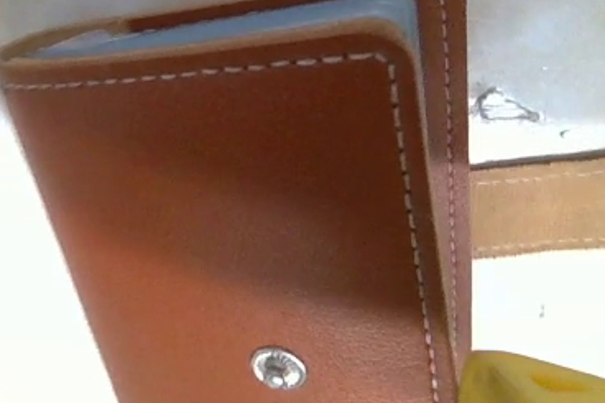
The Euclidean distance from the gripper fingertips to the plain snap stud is 2.2 centimetres.
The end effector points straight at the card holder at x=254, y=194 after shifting 0.4 centimetres to the right and 2.1 centimetres up.
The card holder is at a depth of 9.9 centimetres.
